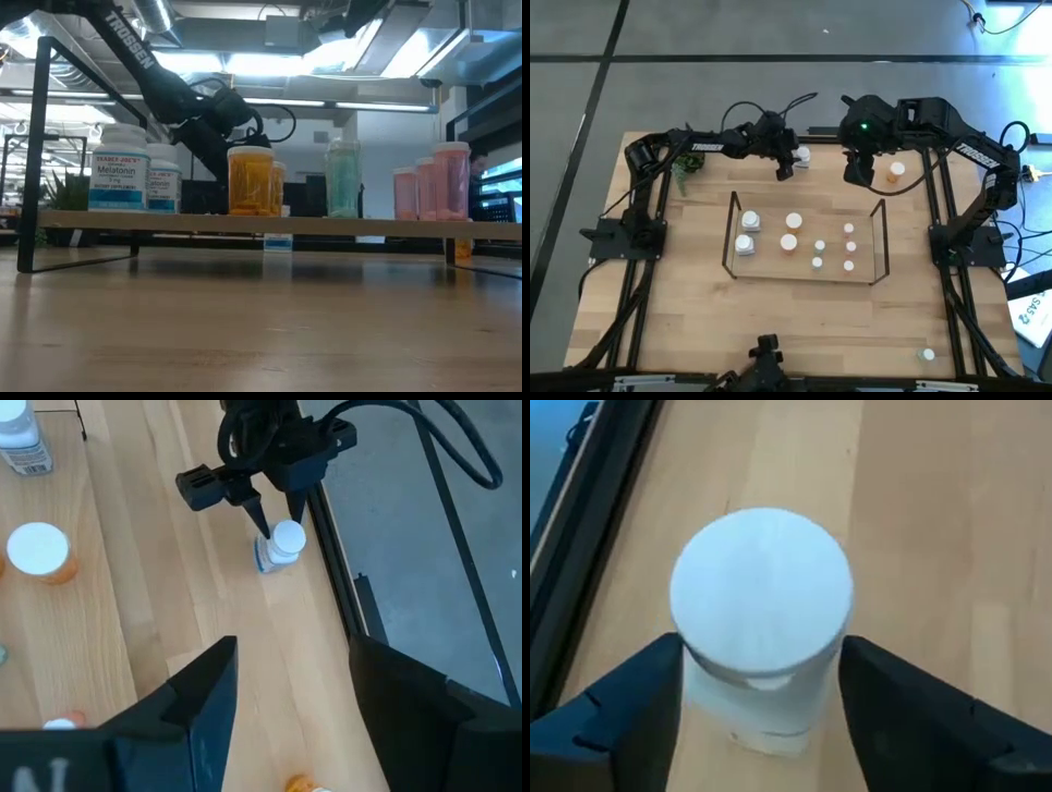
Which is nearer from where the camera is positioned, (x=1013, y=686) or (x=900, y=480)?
(x=1013, y=686)

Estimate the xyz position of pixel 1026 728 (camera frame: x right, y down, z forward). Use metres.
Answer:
(0.031, 0.017, 0.070)

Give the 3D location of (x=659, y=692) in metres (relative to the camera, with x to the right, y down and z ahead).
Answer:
(-0.021, 0.015, 0.075)

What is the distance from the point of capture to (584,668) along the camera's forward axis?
0.18 m

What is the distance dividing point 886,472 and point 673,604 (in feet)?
0.46

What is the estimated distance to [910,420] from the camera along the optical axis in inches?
8.66

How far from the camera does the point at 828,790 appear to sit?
0.525ft

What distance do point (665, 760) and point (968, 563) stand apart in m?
0.14

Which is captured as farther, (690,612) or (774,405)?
(774,405)

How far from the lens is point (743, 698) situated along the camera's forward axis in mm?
109

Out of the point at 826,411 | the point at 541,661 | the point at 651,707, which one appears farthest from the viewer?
the point at 826,411

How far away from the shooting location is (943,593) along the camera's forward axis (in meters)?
0.19

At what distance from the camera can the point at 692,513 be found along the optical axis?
8.05 inches

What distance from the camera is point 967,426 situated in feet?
0.71

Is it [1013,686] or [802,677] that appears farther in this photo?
[1013,686]

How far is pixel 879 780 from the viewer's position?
89mm

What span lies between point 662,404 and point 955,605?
16.3 cm

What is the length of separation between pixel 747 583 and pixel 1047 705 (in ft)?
0.40

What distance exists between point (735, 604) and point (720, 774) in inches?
3.49

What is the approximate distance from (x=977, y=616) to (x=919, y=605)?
0.065 feet

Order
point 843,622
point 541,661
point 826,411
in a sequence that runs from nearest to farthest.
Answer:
point 843,622, point 541,661, point 826,411

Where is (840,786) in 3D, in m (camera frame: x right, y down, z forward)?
(0.015, 0.061, 0.161)

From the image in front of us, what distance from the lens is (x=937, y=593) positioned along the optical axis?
186 mm
